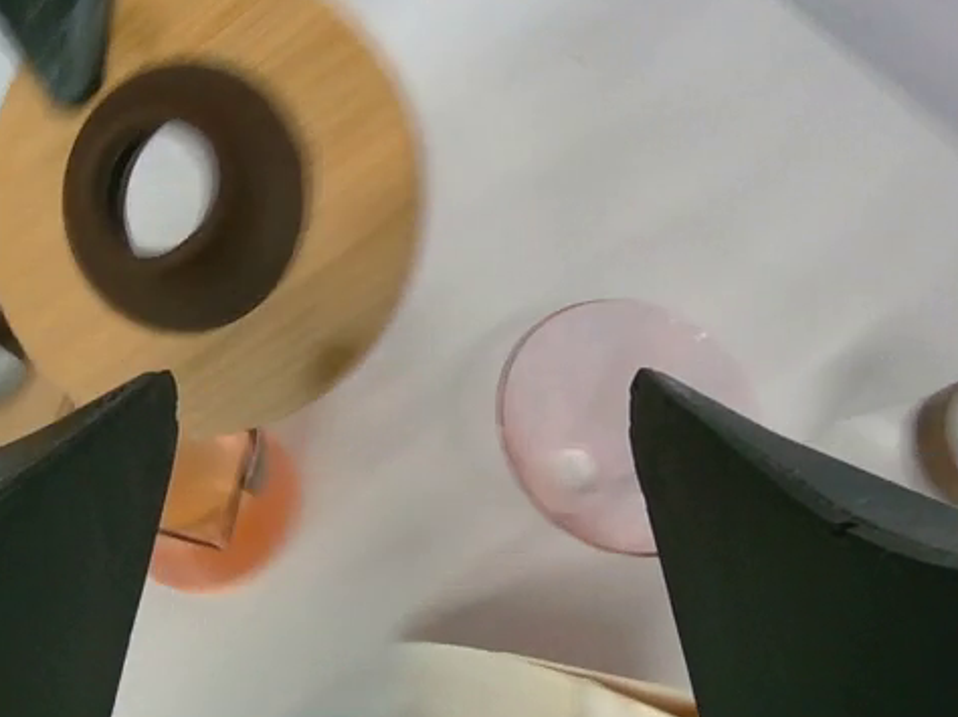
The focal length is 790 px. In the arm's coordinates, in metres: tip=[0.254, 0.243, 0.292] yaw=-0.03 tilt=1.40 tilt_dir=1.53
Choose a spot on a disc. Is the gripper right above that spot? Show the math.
Disc: at (269, 303)
Going straight down, the gripper lands at: (374, 606)
Error right in the image ~ -0.031 m
Error up in the image ~ 0.036 m
Image right, in the arm's axes = (cos(yaw), sin(yaw)) = (cos(-0.03), sin(-0.03)) = (1.000, -0.030)
Image up, in the arm's axes = (-sin(yaw), cos(yaw)) = (0.030, 1.000)
Move = error right * image right + error up * image up = -0.031 * (1.000, -0.030) + 0.036 * (0.030, 1.000) = (-0.030, 0.037) m
New position = tip + move = (0.254, 0.243) + (-0.030, 0.037) = (0.224, 0.280) m
Length of the move = sqrt((-0.030)**2 + 0.037**2) = 0.048 m
Lined up (within 0.02 m)? 0.048 >= 0.02, so no
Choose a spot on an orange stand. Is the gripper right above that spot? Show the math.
Orange stand: at (184, 566)
Going straight down, the gripper lands at: (374, 606)
Error right in the image ~ -0.095 m
Error up in the image ~ 0.017 m
Image right, in the arm's axes = (cos(yaw), sin(yaw)) = (cos(-0.03), sin(-0.03)) = (1.000, -0.030)
Image up, in the arm's axes = (-sin(yaw), cos(yaw)) = (0.030, 1.000)
Move = error right * image right + error up * image up = -0.095 * (1.000, -0.030) + 0.017 * (0.030, 1.000) = (-0.094, 0.020) m
New position = tip + move = (0.254, 0.243) + (-0.094, 0.020) = (0.160, 0.263) m
Length of the move = sqrt((-0.094)**2 + 0.020**2) = 0.096 m
Lined up (within 0.02 m)? 0.096 >= 0.02, so no
